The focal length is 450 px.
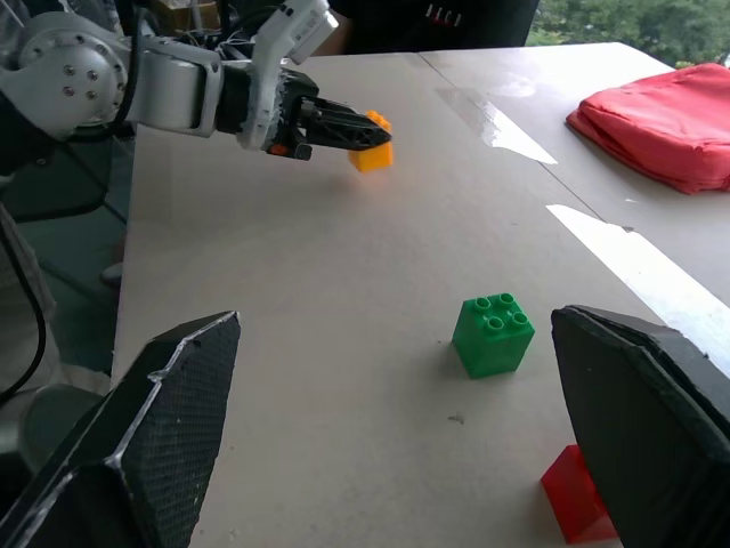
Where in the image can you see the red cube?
[576, 500]

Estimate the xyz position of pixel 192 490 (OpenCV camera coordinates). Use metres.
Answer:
(-0.027, 0.036, 0.073)

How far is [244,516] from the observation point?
0.206 meters

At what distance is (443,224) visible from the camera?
0.378 metres

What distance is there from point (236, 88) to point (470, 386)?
0.861ft

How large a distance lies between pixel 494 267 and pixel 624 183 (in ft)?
0.674

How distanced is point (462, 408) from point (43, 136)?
0.309 meters

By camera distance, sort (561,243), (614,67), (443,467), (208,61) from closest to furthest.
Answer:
(443,467), (208,61), (561,243), (614,67)

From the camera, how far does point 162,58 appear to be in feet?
0.965

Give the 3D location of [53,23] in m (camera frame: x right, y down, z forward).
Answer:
(-0.182, -0.149, 0.265)

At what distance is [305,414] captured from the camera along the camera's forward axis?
24.5 centimetres

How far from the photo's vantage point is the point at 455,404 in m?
0.254

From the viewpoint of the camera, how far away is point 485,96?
1.894ft

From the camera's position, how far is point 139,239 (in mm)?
344

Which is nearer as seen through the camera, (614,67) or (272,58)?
(272,58)

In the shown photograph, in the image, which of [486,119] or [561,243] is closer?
[561,243]

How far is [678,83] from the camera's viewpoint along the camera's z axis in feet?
1.817

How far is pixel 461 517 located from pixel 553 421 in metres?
0.079
